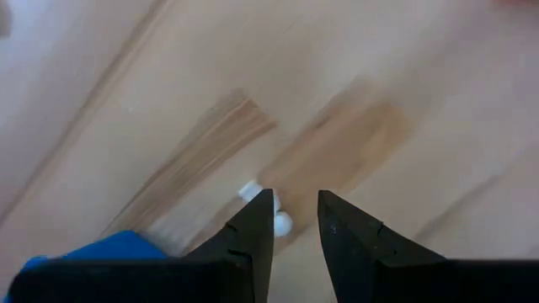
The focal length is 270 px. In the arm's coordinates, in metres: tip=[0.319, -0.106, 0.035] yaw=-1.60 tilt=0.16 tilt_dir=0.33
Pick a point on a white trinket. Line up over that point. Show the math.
White trinket: at (283, 224)
Spot straight below the gripper: (294, 173)
Offset right in the image ≈ -0.006 m
Offset up in the image ≈ -0.028 m
Image right, in the arm's axes = (cos(yaw), sin(yaw)) = (cos(-1.60), sin(-1.60)) = (-0.029, -1.000)
Image up, in the arm's axes = (-sin(yaw), cos(yaw)) = (1.000, -0.029)
Move = offset right × image right + offset up × image up = -0.006 × (-0.029, -1.000) + (-0.028) × (1.000, -0.029) = (-0.028, 0.007) m
Target = tip + move = (0.319, -0.106) + (-0.028, 0.007) = (0.291, -0.099) m
Distance to move = √((-0.028)² + 0.007²) = 0.029 m
Lined up to begin with (within 0.02 m)? 0.029 ≥ 0.02, so no
